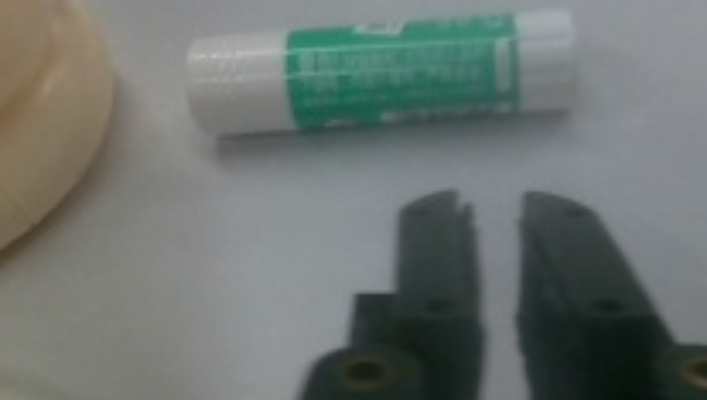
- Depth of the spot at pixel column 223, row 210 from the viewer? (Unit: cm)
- Looks like 19.0 centimetres.
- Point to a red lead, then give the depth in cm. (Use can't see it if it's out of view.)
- can't see it
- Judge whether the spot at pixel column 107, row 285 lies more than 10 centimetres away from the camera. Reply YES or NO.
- YES
